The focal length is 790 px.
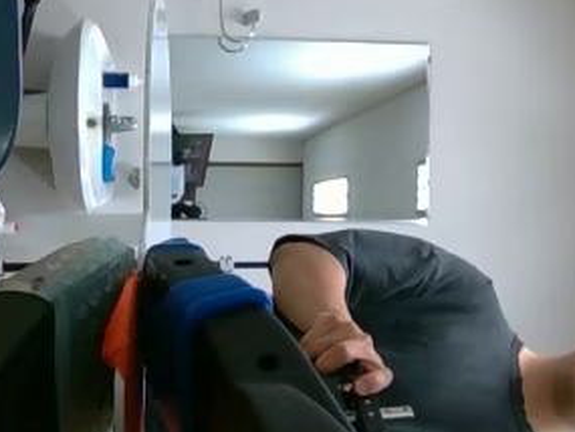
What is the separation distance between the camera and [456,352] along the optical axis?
1116 mm

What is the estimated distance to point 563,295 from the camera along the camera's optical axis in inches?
108.36

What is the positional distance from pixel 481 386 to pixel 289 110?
2.048 meters

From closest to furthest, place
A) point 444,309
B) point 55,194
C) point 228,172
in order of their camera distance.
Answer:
point 444,309
point 55,194
point 228,172

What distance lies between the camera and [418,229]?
2.704m

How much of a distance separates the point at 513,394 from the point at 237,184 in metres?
2.106

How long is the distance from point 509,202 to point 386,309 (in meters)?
1.729

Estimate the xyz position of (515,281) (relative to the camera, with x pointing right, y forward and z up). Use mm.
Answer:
(762, 2732, -224)

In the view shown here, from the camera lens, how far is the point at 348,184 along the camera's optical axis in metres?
3.198

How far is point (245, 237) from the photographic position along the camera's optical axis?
2695mm

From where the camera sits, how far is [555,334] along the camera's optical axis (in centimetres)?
275.1

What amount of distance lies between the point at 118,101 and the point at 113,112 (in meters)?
0.035

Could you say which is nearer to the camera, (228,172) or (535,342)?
(535,342)

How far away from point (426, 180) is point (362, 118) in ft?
1.752

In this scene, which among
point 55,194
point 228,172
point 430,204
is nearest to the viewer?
point 55,194

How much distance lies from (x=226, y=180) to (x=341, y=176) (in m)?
0.458

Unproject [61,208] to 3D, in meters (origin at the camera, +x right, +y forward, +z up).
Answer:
(-0.706, 2.422, 0.022)

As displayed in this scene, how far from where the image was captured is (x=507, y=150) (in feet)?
8.942

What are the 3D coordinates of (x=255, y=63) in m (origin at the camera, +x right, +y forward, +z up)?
(-0.115, 2.731, 0.519)

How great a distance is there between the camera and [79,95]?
2222 millimetres

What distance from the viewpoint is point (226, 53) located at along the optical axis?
8.773 feet

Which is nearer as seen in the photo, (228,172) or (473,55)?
(473,55)

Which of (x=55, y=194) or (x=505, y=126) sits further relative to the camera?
(x=505, y=126)
